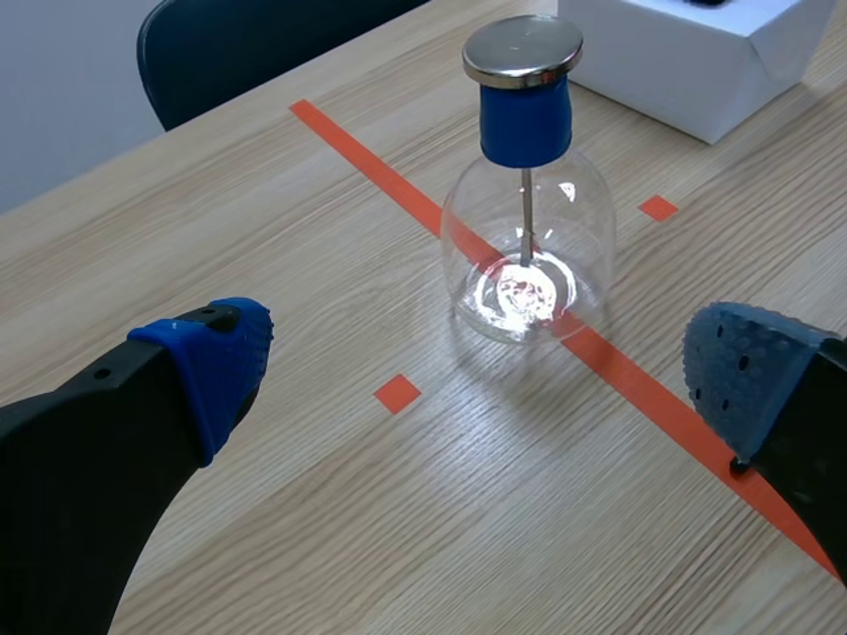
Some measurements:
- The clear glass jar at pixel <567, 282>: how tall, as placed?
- 102 mm
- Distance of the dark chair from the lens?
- 503 mm
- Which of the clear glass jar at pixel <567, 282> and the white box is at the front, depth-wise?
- the clear glass jar
